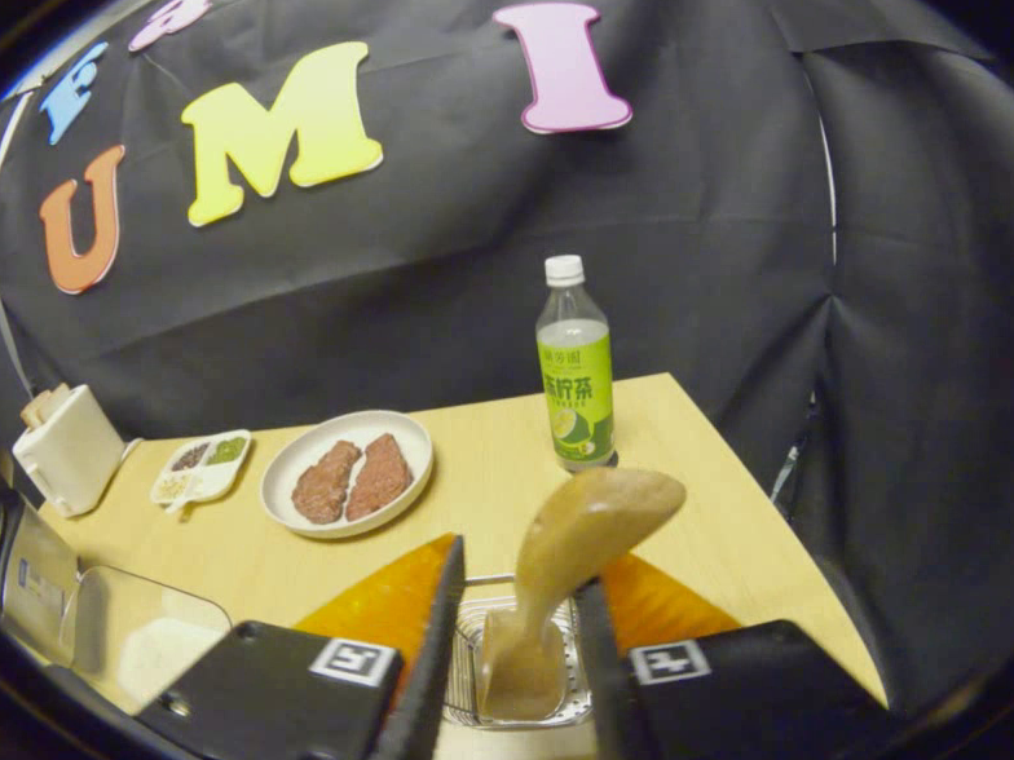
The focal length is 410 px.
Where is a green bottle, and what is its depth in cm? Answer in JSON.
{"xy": [573, 334], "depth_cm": 32.4}
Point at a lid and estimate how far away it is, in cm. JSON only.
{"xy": [561, 266], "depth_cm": 31.2}
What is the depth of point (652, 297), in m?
0.629
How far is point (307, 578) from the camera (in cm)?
29.4
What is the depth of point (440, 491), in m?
0.388
